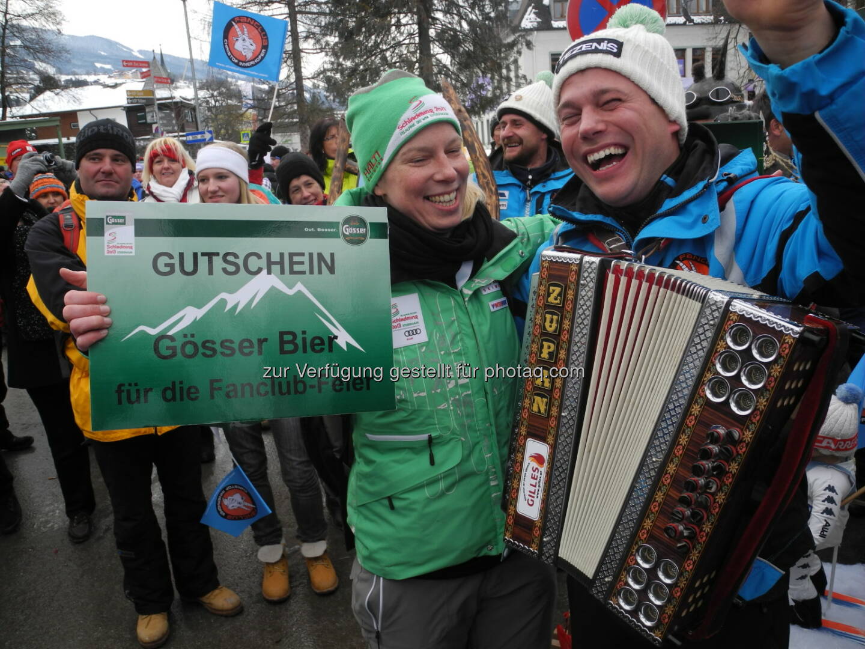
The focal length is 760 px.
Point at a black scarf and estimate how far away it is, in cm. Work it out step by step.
Pixel: (434, 246)
Opposite edges: (389, 244), (489, 246)
Apparent span = √((489 - 389)² + (246 - 244)²) = 100 px
Physical span ≈ 20.7 cm
Distance from the camera = focal length × physical span / apparent span = 760 × 20.7 / 100 = 157.3 cm
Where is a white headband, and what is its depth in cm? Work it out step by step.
Pixel: (222, 161)
Opposite edges: (198, 155), (248, 168)
Apparent span = √((248 - 198)² + (168 - 155)²) = 52 px
Physical span ≈ 18.7 cm
Distance from the camera = focal length × physical span / apparent span = 760 × 18.7 / 52 = 273.3 cm
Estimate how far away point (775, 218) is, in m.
1.304
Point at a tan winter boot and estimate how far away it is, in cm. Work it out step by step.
Pixel: (276, 581)
Opposite edges: (273, 603), (279, 559)
Apparent span = √((279 - 273)² + (603 - 559)²) = 44 px
Physical span ≈ 15.0 cm
Distance from the camera = focal length × physical span / apparent span = 760 × 15.0 / 44 = 259.1 cm
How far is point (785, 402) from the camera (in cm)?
115.8
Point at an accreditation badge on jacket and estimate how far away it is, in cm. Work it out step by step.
Pixel: (407, 321)
Opposite edges: (405, 295), (409, 344)
Apparent span = √((409 - 405)² + (344 - 295)²) = 49 px
Physical span ≈ 10.3 cm
Distance from the camera = focal length × physical span / apparent span = 760 × 10.3 / 49 = 159.8 cm
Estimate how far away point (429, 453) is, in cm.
155.5
